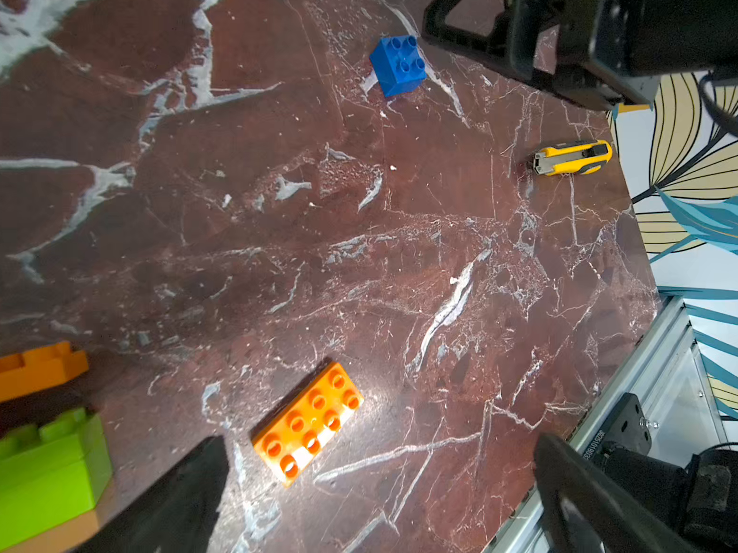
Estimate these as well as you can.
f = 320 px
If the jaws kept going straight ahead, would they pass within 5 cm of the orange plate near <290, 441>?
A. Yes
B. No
B
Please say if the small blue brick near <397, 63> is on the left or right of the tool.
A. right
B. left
A
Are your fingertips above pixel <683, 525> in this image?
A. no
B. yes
B
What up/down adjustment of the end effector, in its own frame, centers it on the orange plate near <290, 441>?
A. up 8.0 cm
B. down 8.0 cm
B
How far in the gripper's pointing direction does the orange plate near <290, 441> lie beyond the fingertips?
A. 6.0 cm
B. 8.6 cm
A
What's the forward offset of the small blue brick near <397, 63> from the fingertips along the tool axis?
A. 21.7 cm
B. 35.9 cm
A
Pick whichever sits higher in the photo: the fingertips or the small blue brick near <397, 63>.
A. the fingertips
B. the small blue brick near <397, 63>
B
